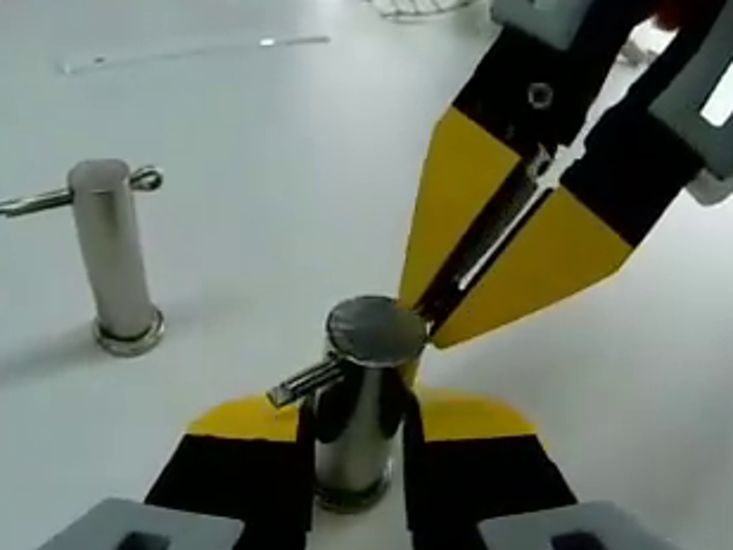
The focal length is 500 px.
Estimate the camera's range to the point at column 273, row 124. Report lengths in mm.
~316 mm
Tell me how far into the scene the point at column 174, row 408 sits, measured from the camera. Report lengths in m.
~0.147 m
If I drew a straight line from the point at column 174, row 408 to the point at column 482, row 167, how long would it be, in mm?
~116 mm
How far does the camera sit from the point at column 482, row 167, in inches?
~4.0 in
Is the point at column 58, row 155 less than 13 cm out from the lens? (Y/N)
N
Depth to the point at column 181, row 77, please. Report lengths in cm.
~36.9 cm
